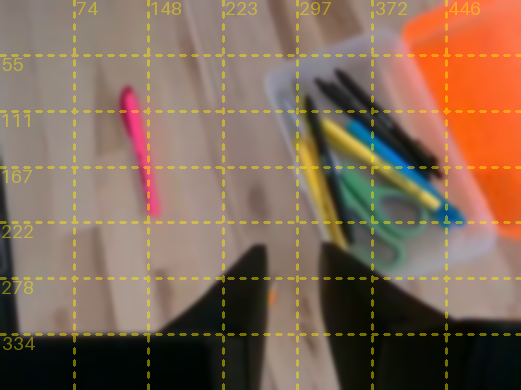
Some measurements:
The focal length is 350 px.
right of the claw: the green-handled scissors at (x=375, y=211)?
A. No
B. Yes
B
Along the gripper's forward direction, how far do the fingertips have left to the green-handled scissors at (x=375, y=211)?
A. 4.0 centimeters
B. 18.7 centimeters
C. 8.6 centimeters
B
